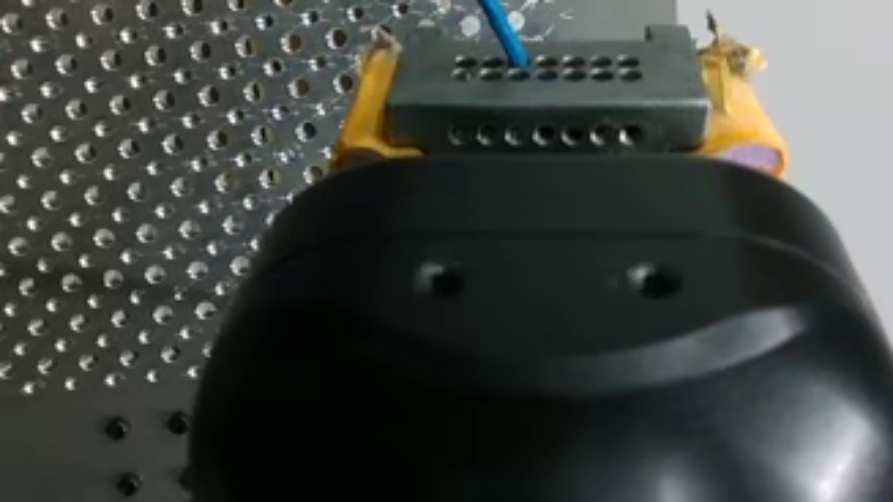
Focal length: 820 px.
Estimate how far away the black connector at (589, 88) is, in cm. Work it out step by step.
Real size ≈ 4.6 cm
Edge pixels: (391, 88), (705, 88)
Apparent size = 705 - 391 = 314 px
Distance = focal length × real size / apparent size = 820 × 4.6 / 314 = 12.0 cm
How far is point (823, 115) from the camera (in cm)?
38.4
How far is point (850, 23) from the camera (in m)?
0.37
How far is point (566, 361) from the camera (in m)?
0.07
